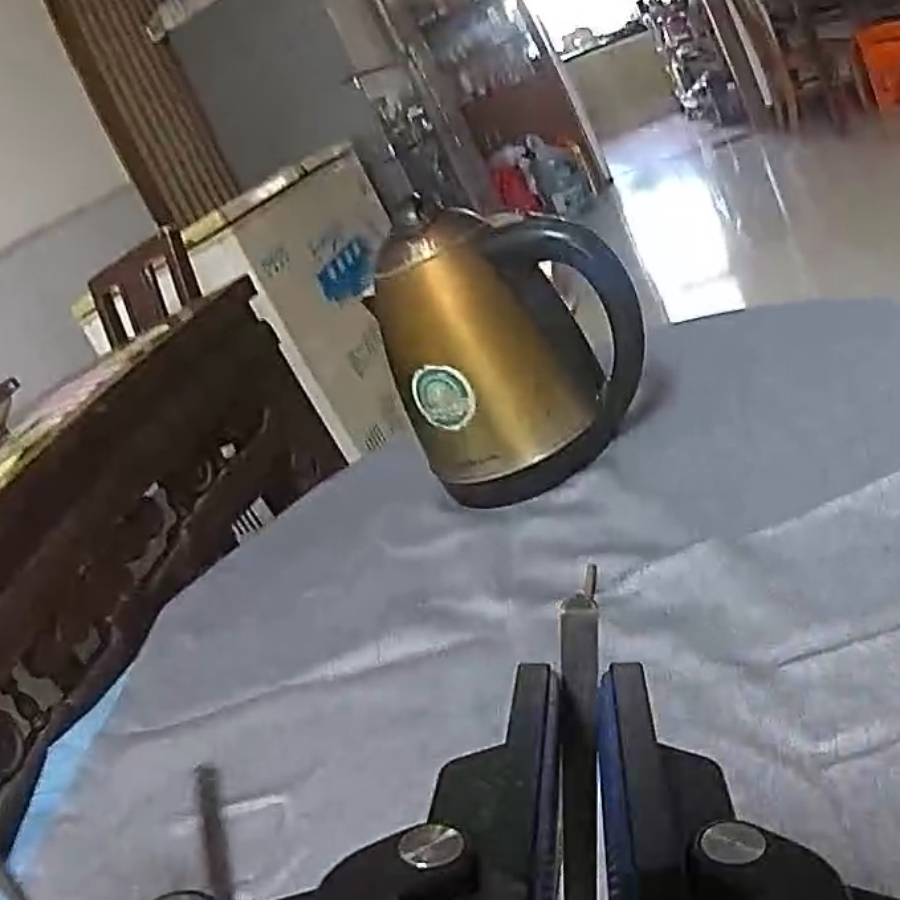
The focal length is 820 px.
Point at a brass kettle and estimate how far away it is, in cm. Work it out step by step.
Pixel: (499, 378)
Opposite edges: (474, 214), (564, 479)
Apparent size = sqrt((564 - 474)**2 + (479 - 214)**2) = 280 px
Actual size ~ 20.8 cm
Distance from the camera = focal length * actual size / apparent size = 820 * 20.8 / 280 = 60.9 cm
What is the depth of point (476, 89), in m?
4.277
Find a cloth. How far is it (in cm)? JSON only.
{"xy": [896, 575], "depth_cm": 39.5}
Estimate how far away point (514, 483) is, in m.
0.610
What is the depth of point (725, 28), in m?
4.009
